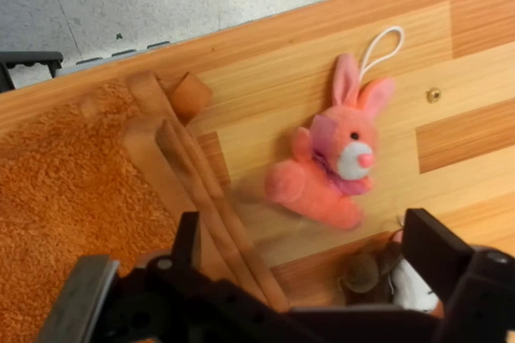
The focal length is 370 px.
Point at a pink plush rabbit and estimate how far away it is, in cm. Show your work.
Position in the image: (340, 137)
Edges: (305, 215), (364, 87)
Apparent span = √((364 - 305)² + (215 - 87)²) = 141 px
Physical span ≈ 7.5 cm
Distance from the camera = focal length × physical span / apparent span = 370 × 7.5 / 141 = 19.7 cm
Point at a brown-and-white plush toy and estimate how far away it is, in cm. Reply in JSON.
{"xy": [365, 275], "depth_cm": 22.0}
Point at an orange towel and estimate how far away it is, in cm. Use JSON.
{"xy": [43, 219], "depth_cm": 18.0}
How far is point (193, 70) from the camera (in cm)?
18.5
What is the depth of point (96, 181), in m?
0.171
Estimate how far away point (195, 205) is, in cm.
18.8
